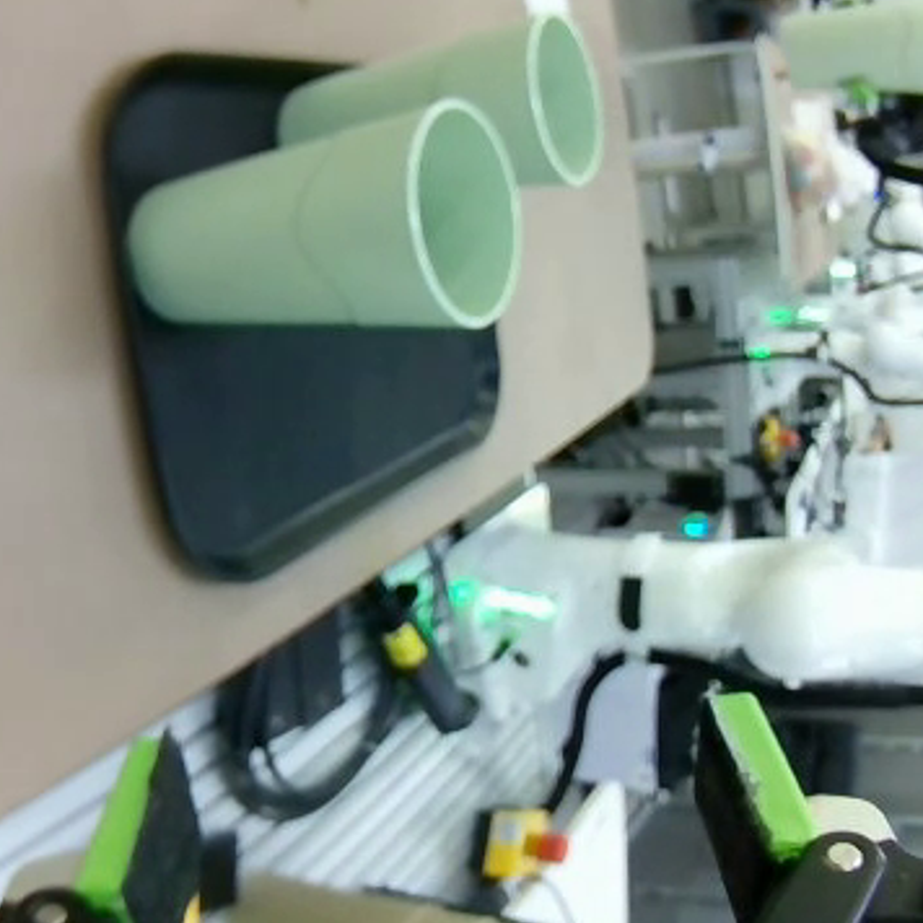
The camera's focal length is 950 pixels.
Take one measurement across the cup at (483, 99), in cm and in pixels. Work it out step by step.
Actual size ≈ 16.9 cm
Opposite edges: (286, 99), (600, 99)
Size in the image = 600 - 286 = 314 px
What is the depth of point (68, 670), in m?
0.382
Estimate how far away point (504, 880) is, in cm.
95.1
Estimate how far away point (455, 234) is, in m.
0.397
